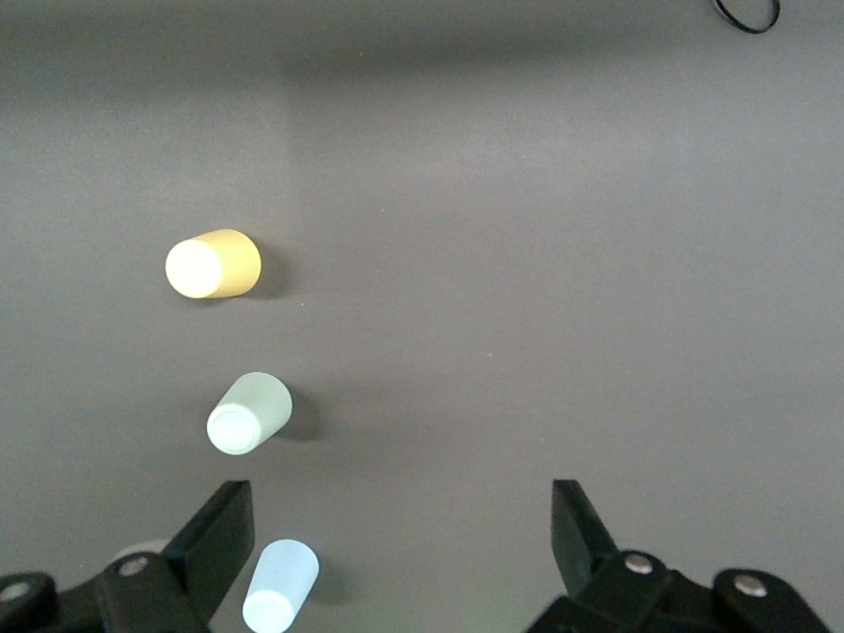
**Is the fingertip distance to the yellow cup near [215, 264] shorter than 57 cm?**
Yes.

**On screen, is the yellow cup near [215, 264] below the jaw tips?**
No.

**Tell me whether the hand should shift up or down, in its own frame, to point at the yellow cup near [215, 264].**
Up.

